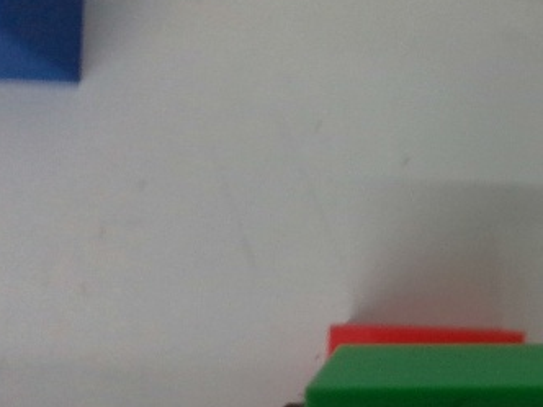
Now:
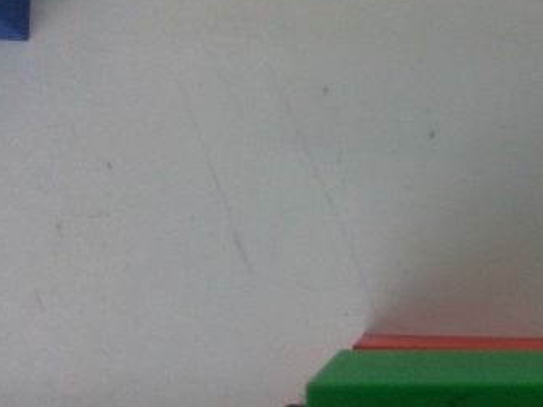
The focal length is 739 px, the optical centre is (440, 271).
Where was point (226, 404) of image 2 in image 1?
[234, 378]
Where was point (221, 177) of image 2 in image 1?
[233, 193]
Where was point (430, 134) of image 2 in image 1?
[404, 159]
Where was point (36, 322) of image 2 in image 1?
[83, 308]
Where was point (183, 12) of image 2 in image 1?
[205, 59]
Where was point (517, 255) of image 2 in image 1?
[475, 260]
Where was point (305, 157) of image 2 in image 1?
[301, 177]
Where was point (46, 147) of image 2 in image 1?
[94, 168]
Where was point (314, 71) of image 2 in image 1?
[310, 107]
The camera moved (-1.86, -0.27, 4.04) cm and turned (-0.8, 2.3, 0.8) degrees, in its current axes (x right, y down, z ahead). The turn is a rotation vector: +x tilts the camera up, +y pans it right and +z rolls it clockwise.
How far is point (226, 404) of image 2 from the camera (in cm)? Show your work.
Same point in image 1: (234, 378)
Lens distortion: small
Corrected for the turn = (234, 378) rotated by (0.8, -2.3, -0.8) degrees = (204, 372)
Disparity in y = 372 - 404 = -32 px
Pixels from centre = 372 - 271 = 101 px
Depth = (focal length * move down - pixels from centre * move ahead) / disparity = (739 * (-0.27) - 101 * 4.04) / (-32) = (-199.53 - 408.04) / (-32) = -607.57 / (-32) = 19.0 cm
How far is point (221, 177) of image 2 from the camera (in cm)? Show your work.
Same point in image 1: (233, 193)
Lens distortion: small
Corrected for the turn = (233, 193) rotated by (0.8, -2.3, -0.8) degrees = (199, 185)
Disparity in x = 199 - 221 = -22 px
Pixels from centre = 199 - 440 = -241 px
Depth = (focal length * move right - pixels from centre * move ahead) / disparity = (739 * (-1.86) - (-241) * 4.04) / (-22) = (-1374.54 - (-973.64)) / (-22) = -400.9 / (-22) = 18.2 cm
